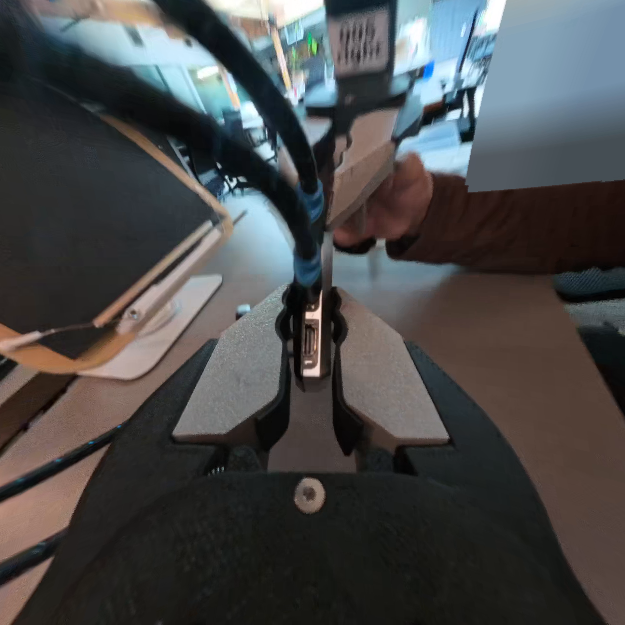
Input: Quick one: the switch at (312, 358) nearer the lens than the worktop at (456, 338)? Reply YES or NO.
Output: YES
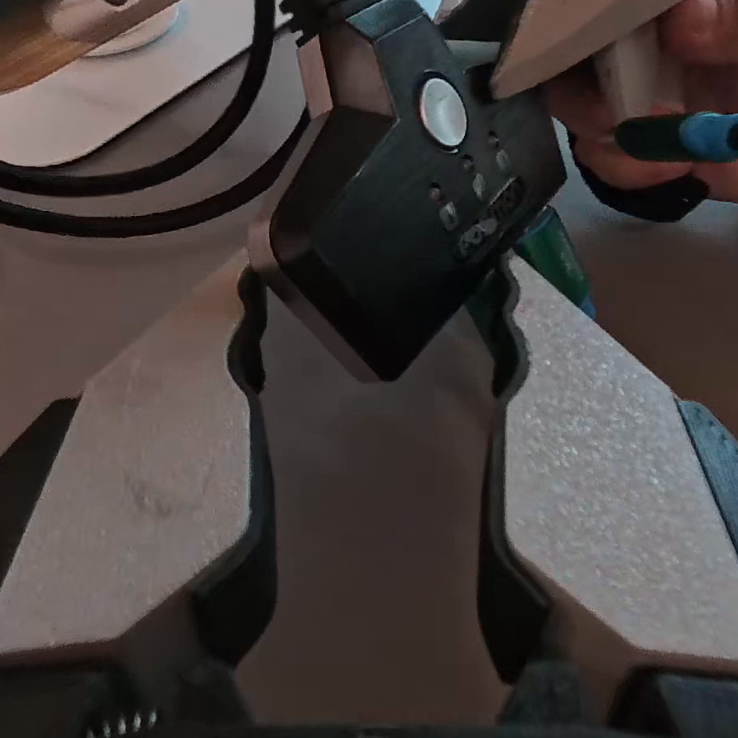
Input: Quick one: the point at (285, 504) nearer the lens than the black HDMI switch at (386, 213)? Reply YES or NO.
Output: NO
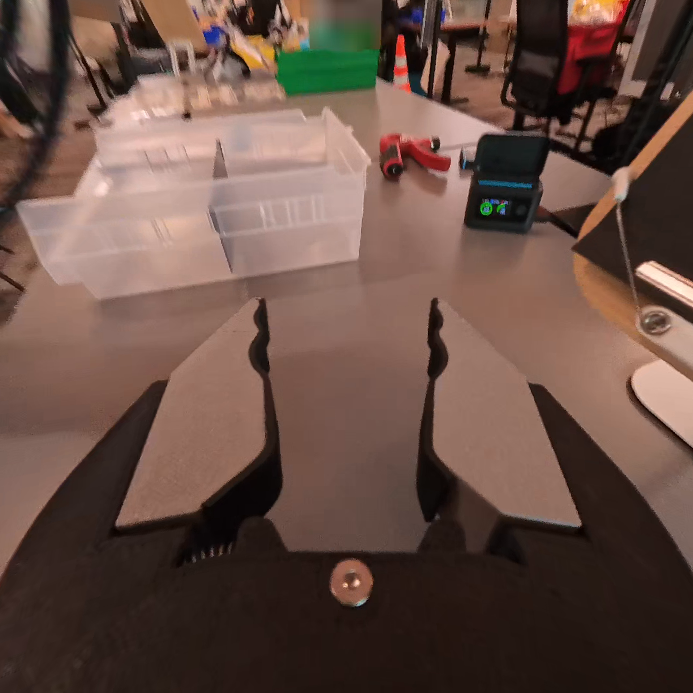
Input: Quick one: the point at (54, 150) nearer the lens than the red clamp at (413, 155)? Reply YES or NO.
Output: NO
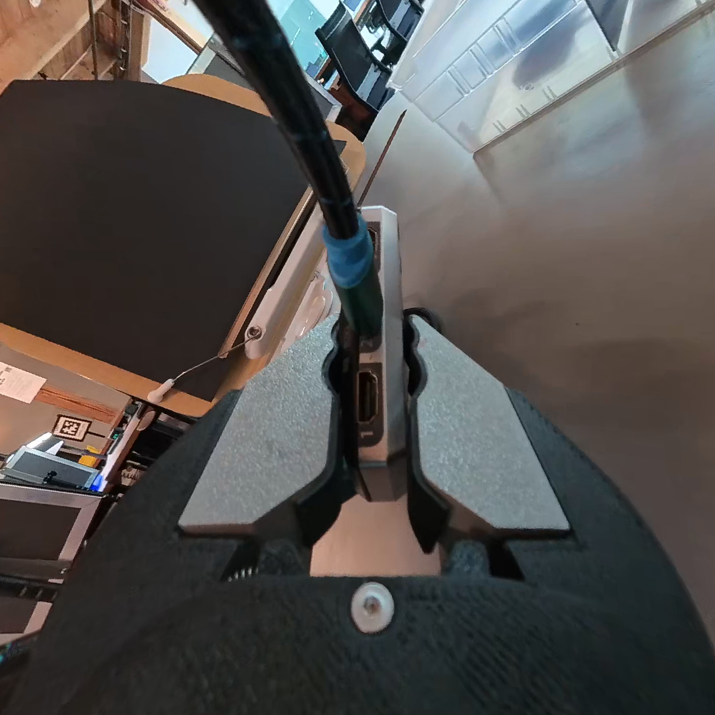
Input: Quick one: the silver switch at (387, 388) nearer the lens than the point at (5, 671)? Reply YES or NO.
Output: YES
